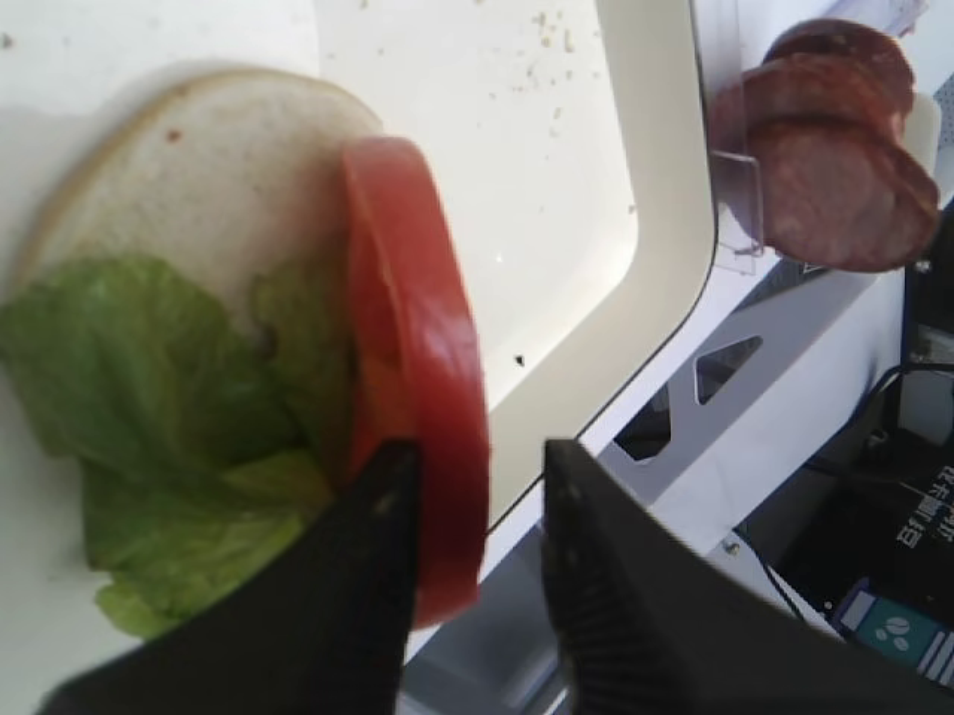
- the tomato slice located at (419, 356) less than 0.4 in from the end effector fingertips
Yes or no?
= no
